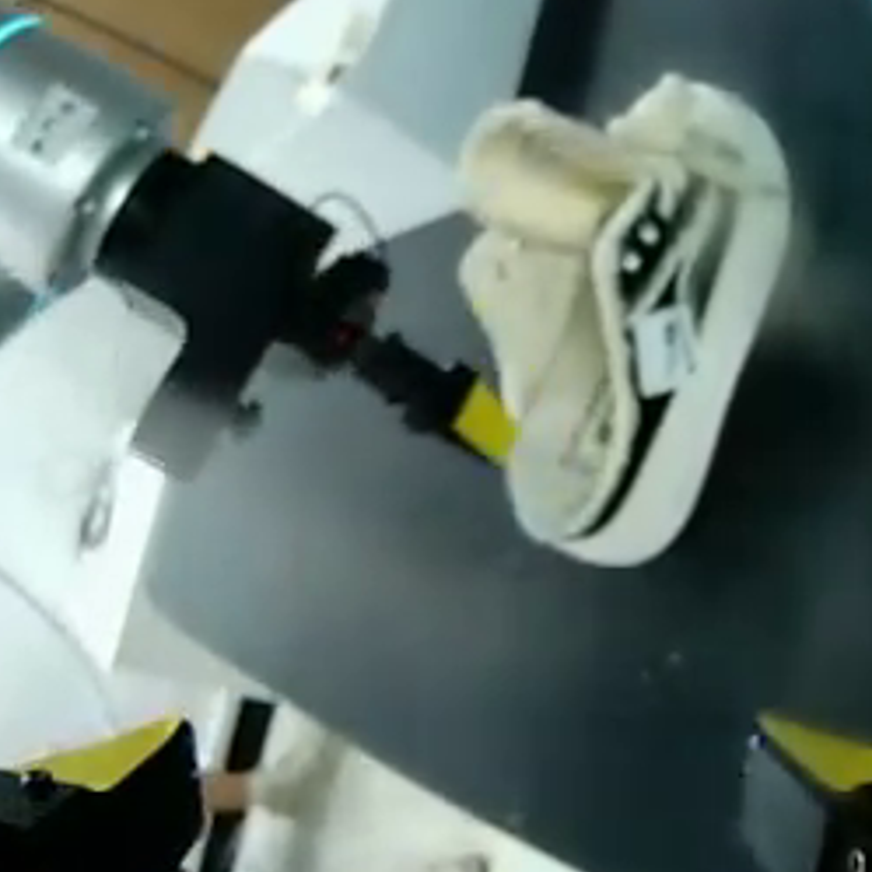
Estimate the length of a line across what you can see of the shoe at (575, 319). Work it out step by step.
True size ≈ 13.3 cm
Edge pixels: (476, 316), (756, 325)
Size in the image = √((756 - 476)² + (325 - 316)²) = 280 px
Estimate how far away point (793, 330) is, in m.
0.32
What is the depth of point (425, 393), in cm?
30.0
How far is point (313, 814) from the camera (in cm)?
157.6
